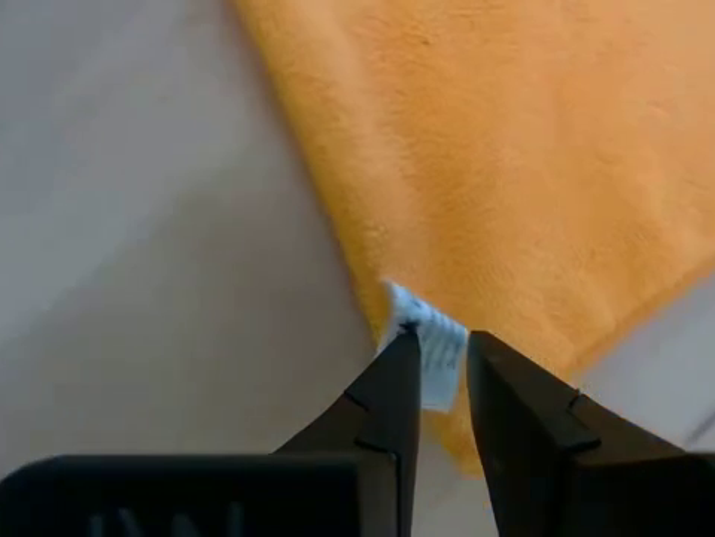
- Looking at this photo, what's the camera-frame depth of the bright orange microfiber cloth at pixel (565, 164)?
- About 13 centimetres.
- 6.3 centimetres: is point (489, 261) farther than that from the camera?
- Yes.
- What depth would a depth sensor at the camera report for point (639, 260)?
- About 13 centimetres.
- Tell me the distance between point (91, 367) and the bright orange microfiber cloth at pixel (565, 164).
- About 12 centimetres.
